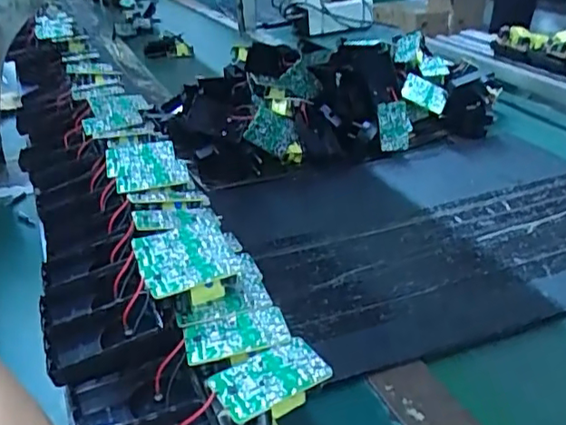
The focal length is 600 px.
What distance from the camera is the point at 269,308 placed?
398mm

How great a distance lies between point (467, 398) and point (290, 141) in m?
0.421

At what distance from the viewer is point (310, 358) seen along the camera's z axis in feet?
1.164

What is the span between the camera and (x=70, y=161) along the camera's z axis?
2.006ft

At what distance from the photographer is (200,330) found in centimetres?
38.3

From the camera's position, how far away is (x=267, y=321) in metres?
0.384

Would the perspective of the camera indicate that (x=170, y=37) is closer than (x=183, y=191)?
No

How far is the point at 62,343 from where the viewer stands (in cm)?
38.5

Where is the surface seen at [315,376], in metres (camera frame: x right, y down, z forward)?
(0.018, 0.094, 0.345)

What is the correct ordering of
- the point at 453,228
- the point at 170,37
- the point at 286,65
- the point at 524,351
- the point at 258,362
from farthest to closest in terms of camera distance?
the point at 170,37 > the point at 286,65 > the point at 453,228 > the point at 524,351 > the point at 258,362

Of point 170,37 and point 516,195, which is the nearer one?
point 516,195

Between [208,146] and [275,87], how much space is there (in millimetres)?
137

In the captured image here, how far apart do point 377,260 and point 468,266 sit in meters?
0.086

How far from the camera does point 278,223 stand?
64.7 cm

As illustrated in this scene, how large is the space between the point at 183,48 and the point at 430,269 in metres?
0.934

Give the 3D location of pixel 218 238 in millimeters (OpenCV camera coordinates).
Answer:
(-47, 19, 433)

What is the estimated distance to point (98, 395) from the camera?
1.185ft

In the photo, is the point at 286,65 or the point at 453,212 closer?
the point at 453,212

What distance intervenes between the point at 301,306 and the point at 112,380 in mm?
210

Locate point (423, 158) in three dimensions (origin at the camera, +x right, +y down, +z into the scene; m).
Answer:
(0.189, -0.073, 0.819)

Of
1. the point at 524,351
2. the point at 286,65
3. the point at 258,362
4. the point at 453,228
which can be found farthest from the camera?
the point at 286,65

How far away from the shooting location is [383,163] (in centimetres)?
80.8

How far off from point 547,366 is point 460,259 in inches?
5.64
